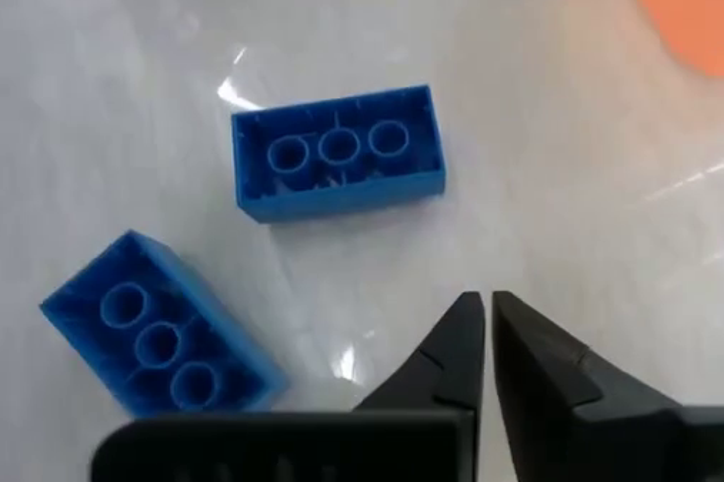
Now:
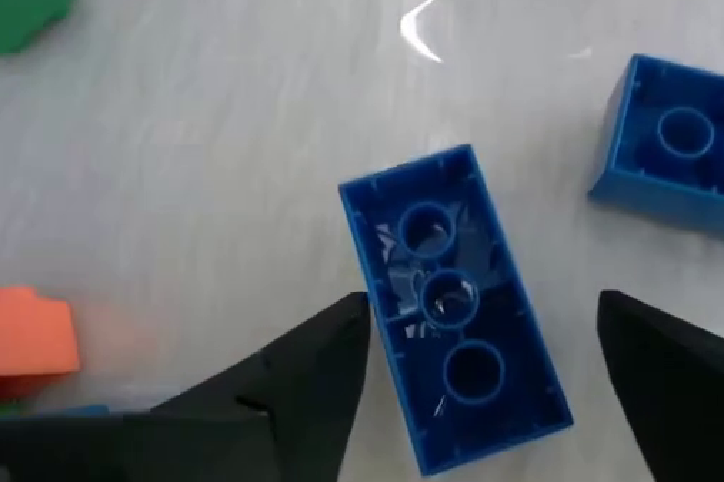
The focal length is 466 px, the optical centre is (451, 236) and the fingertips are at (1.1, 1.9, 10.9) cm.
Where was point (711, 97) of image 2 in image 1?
[302, 123]
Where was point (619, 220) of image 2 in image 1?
[289, 228]
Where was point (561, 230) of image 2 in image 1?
[255, 252]
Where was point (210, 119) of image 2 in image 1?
out of view
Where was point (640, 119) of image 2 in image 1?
[257, 156]
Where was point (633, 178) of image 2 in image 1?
[261, 203]
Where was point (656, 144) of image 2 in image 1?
[271, 170]
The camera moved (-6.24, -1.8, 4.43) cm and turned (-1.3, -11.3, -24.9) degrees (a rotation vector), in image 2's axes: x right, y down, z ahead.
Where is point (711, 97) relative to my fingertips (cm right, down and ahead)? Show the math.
Same point in image 1: (302, 123)
Lens distortion: small
With the camera's turn undone = (302, 123) rotated by (1.3, 11.3, 24.9) degrees = (456, 84)
Parallax in x = 456 - 711 = -255 px
Pixels from centre = 456 - 451 = 5 px
Depth = (focal length × move right - pixels from centre × move ahead) / parallax = (466 × (-6.24) - 5 × 4.43) / (-255) = (-2907.84 - 22.15) / (-255) = -2929.99 / (-255) = 11.5 cm
Right of the camera = (x - centre x) × depth / focal length = (711 - 451) × 11.5 / 466 = 6.4 cm
Down from the camera = (y - centre y) × depth / focal length = (97 - 236) × 11.5 / 466 = -3.4 cm
From the fingertips = (right, down, depth) - fingertips = (6.4, -3.4, 11.5) - (1.1, 1.9, 10.9) = (5.3, -5.3, 0.6) cm
Is that point where the fingertips would close? no
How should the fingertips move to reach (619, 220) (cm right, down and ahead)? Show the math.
Same point in image 1: (289, 228)
Lens distortion: small
With the camera's turn undone = (289, 228) rotated by (1.3, 11.3, 24.9) degrees = (403, 173)
Parallax in x = 403 - 619 = -216 px
Pixels from centre = 403 - 451 = -48 px
Depth = (focal length × move right - pixels from centre × move ahead) / parallax = (466 × (-6.24) - (-48) × 4.43) / (-216) = (-2907.84 - (-212.64)) / (-216) = -2695.2 / (-216) = 12.5 cm
Right of the camera = (x - centre x) × depth / focal length = (619 - 451) × 12.5 / 466 = 4.5 cm
Down from the camera = (y - centre y) × depth / focal length = (220 - 236) × 12.5 / 466 = -0.4 cm
From the fingertips = (right, down, depth) - fingertips = (4.5, -0.4, 12.5) - (1.1, 1.9, 10.9) = (3.4, -2.3, 1.6) cm
Is that point where the fingertips would close? no
